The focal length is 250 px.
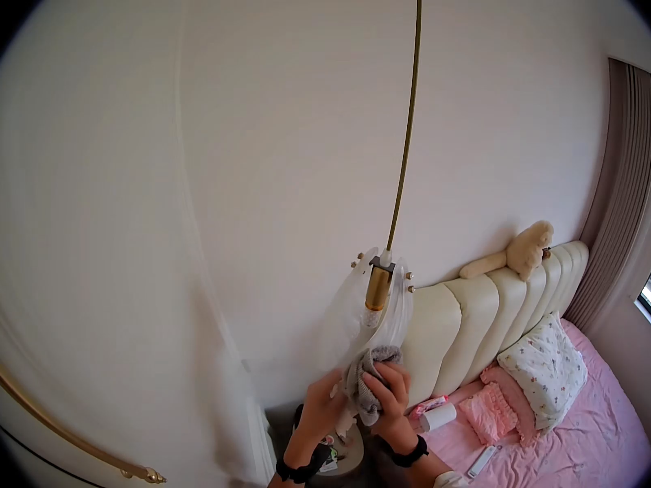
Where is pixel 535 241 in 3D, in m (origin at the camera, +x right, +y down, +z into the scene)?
(0.679, -0.010, 0.604)

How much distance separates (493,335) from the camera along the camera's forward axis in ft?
2.37

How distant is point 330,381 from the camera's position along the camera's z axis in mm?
313

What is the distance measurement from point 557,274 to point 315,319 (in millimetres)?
1091

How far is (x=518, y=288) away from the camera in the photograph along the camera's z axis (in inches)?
26.69

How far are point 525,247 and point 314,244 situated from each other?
2.228 ft

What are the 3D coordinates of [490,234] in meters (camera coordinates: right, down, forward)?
(0.538, -0.032, 0.695)

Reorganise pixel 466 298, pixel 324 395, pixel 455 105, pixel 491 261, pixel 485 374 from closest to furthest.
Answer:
pixel 324 395 < pixel 455 105 < pixel 466 298 < pixel 491 261 < pixel 485 374

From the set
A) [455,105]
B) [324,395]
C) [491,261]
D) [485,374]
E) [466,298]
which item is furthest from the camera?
[485,374]

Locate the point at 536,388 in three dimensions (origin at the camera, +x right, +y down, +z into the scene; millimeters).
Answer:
(853, 590, 612)

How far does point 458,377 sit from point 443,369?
6.08 inches

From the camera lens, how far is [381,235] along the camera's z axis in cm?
62.1

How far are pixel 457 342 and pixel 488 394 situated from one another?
0.40 metres

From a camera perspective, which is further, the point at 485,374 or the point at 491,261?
the point at 485,374

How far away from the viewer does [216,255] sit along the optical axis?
1.734 feet

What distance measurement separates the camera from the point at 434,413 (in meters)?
0.69

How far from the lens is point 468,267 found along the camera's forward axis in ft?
2.28

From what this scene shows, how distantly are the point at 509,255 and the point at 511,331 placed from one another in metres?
0.35

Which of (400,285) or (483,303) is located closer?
(400,285)

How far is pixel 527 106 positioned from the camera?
575mm

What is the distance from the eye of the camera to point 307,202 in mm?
565

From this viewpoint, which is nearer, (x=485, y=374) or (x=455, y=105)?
(x=455, y=105)

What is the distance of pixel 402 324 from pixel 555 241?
121.7cm
